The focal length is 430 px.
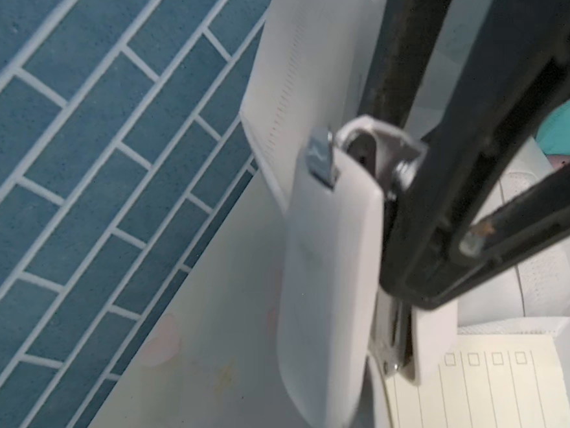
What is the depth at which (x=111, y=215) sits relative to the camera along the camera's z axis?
0.449m

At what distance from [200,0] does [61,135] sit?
16.3 centimetres

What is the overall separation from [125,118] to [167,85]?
0.046 m

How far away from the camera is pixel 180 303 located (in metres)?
0.495

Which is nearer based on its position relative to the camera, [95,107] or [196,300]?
[95,107]

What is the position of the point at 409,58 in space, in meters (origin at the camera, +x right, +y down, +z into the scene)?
(0.025, -0.028, 0.083)

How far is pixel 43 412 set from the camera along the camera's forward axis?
1.539 feet

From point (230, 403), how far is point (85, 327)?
0.160 m

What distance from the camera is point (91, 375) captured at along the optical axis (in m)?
0.486

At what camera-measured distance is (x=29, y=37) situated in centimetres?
37.2

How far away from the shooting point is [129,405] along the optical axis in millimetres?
468

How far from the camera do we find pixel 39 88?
386mm

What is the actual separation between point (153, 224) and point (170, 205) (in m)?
0.023

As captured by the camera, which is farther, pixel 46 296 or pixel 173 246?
pixel 173 246

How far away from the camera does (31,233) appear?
416mm

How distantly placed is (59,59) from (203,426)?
0.300m

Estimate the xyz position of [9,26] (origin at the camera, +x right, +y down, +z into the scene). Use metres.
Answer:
(-0.179, -0.120, 0.363)

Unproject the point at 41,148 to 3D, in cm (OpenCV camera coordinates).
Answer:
(-17.8, -4.6, 39.9)

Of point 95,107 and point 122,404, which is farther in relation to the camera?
point 122,404

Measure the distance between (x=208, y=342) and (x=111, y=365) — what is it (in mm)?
114

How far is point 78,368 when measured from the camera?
0.476m
